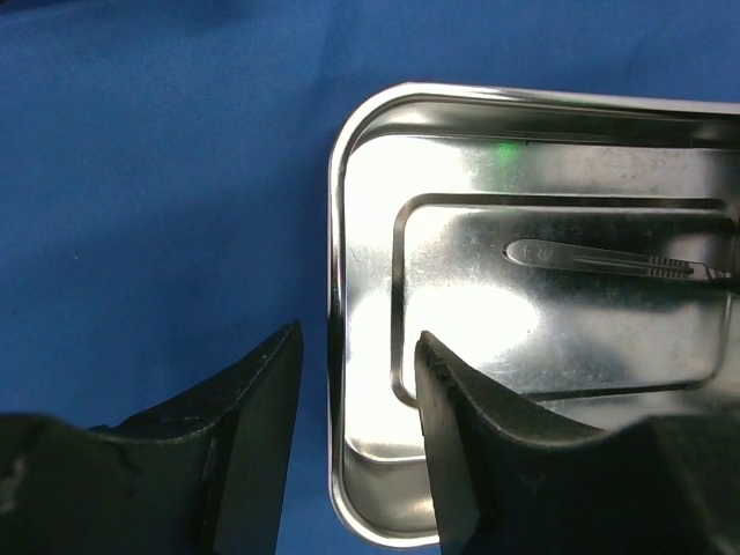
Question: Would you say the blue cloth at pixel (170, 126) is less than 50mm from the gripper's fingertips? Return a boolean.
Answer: False

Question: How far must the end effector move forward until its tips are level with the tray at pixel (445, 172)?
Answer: About 74mm.

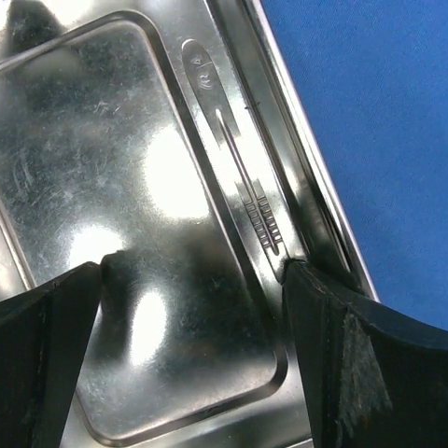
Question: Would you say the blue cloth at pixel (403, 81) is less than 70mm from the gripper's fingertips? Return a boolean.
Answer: False

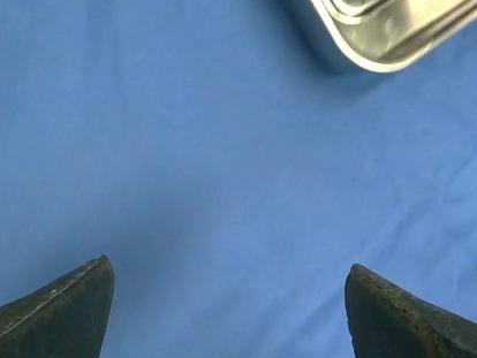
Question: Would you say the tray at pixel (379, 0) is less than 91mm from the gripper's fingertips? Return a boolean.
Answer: False

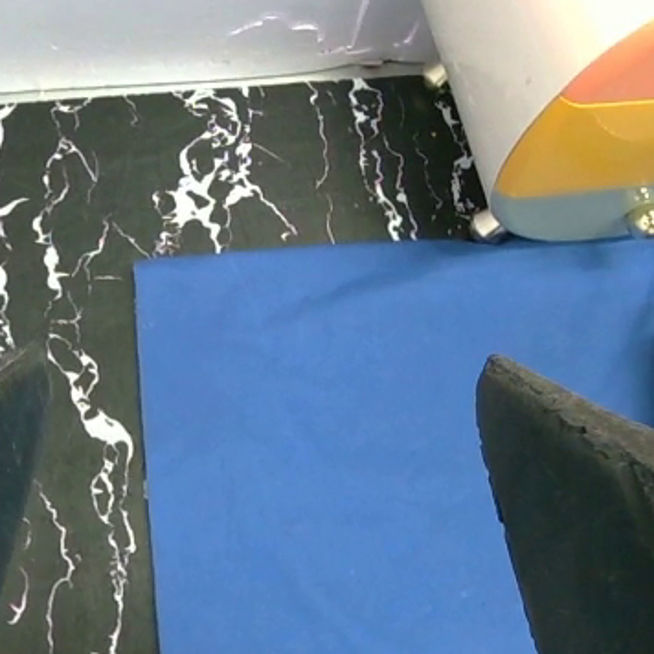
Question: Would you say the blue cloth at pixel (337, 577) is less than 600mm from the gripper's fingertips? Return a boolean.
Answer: True

